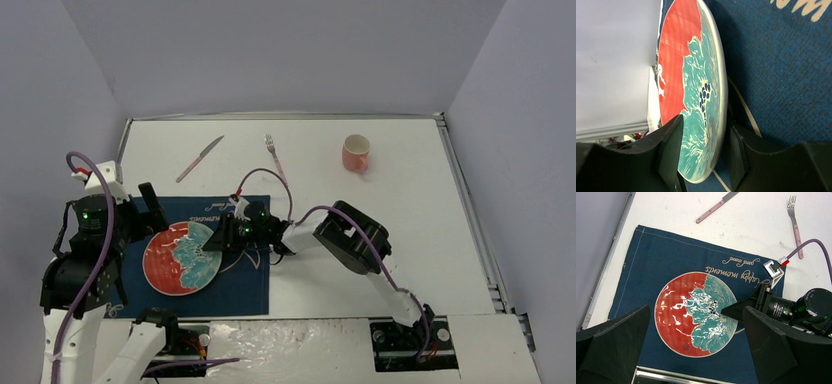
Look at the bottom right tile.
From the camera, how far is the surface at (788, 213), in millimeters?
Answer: approx. 517 mm
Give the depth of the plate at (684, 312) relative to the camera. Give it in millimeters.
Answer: approx. 410 mm
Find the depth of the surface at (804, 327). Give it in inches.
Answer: approx. 12.7 in
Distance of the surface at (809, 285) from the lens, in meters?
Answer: approx. 0.479 m
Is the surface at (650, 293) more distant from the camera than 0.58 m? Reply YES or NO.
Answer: NO
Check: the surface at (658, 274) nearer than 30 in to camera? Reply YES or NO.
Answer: YES
